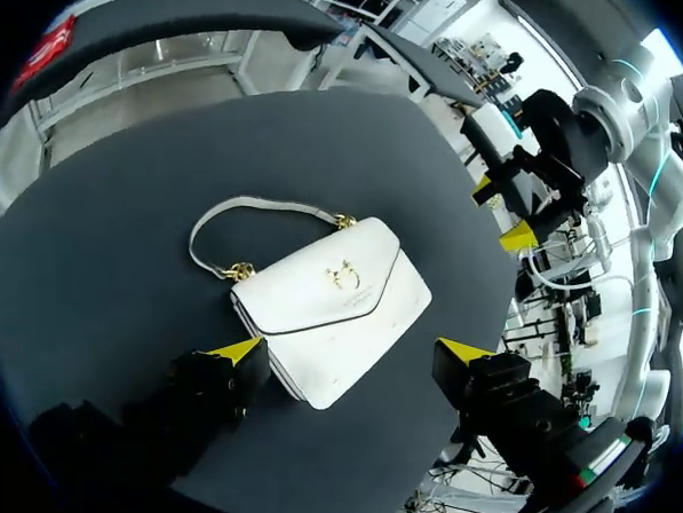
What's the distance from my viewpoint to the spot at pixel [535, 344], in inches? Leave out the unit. 88.9
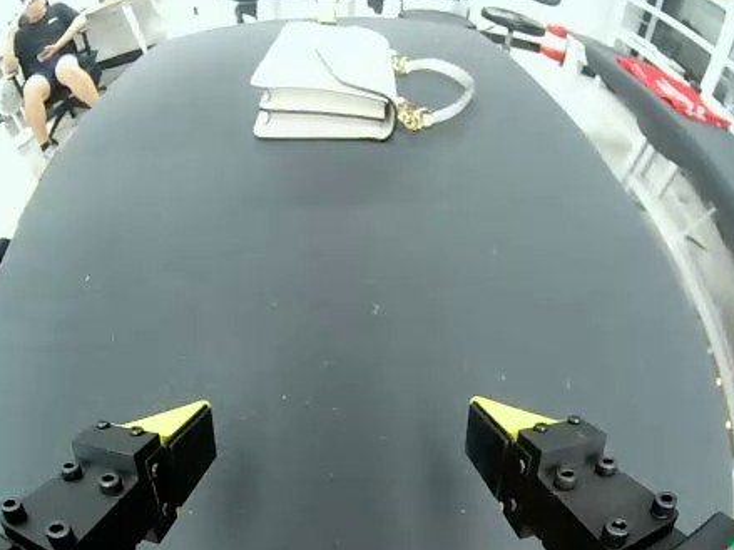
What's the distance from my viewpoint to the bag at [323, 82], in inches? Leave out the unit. 10.9
